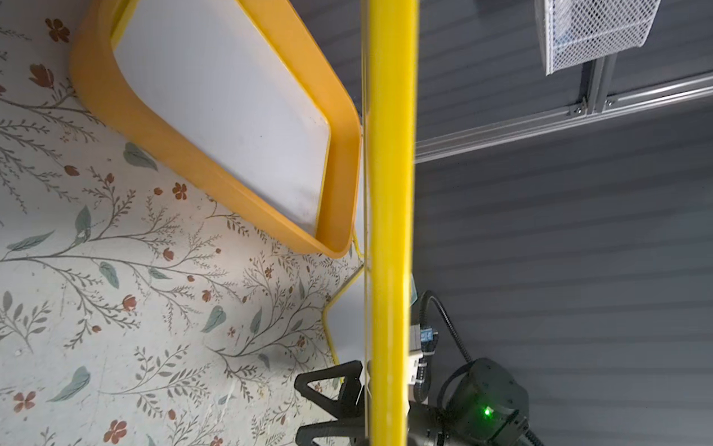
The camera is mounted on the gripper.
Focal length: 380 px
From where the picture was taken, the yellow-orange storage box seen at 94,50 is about 0.27 meters away.
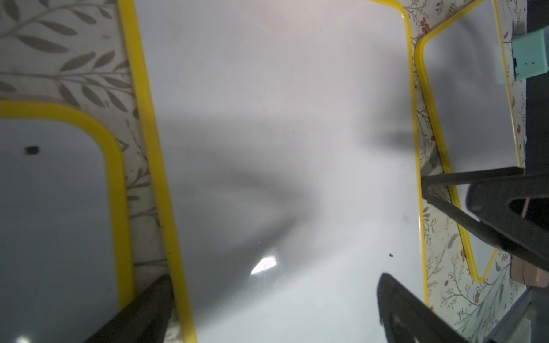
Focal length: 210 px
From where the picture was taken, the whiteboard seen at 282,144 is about 0.12 meters away.
